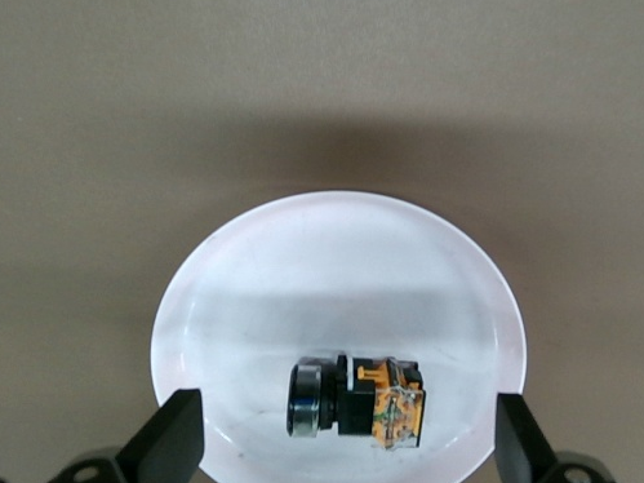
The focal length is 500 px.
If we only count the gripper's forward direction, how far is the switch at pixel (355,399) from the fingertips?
Approx. 71 millimeters.
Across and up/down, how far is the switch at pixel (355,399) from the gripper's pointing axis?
3 millimeters left, 33 millimeters down.
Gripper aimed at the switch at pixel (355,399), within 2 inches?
yes
